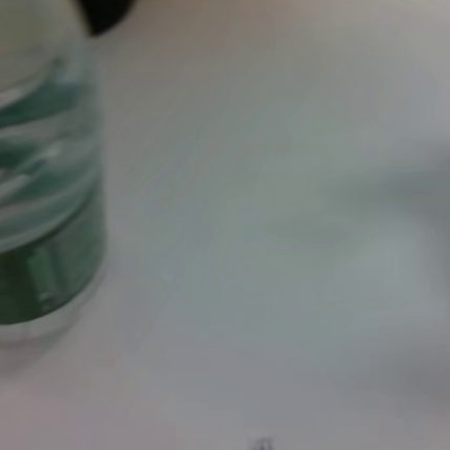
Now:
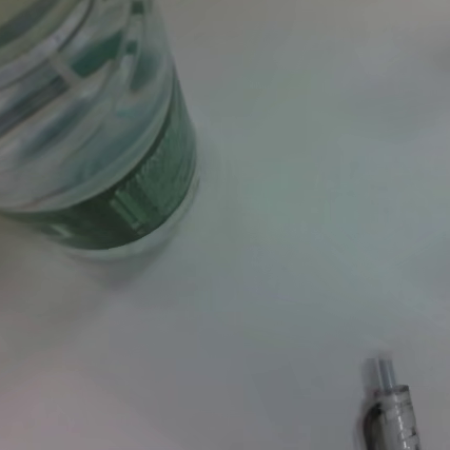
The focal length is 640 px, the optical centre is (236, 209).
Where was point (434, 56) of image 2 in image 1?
[310, 183]
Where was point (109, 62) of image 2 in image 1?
[52, 120]
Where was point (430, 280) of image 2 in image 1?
[307, 372]
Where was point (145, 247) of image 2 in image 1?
[45, 328]
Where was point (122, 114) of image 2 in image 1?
[55, 169]
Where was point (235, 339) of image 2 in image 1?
[124, 426]
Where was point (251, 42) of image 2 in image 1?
[157, 159]
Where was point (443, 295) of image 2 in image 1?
[318, 385]
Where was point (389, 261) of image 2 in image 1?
[271, 353]
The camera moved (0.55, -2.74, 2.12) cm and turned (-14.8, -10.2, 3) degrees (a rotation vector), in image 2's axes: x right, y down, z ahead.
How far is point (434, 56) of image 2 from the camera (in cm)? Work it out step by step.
In image 1: (310, 183)
Lens distortion: small
Corrected for the turn = (310, 183) rotated by (14.8, 10.2, -3) degrees = (430, 0)
Disparity in y = 0 − 56 = -56 px
Pixels from centre = 0 − 209 = -209 px
Depth = (focal length × move down − pixels from centre × move ahead) / disparity = (640 × (-2.74) − (-209) × 2.12) / (-56) = (-1753.6 − (-443.08)) / (-56) = -1310.52 / (-56) = 23.4 cm
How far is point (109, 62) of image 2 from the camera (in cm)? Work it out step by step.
In image 1: (52, 120)
Lens distortion: small
Corrected for the turn = (52, 120) rotated by (14.8, 10.2, -3) degrees = (154, -45)
Disparity in y = -45 − 62 = -107 px
Pixels from centre = -45 − 209 = -254 px
Depth = (focal length × move down − pixels from centre × move ahead) / disparity = (640 × (-2.74) − (-254) × 2.12) / (-107) = (-1753.6 − (-538.48)) / (-107) = -1215.12 / (-107) = 11.4 cm
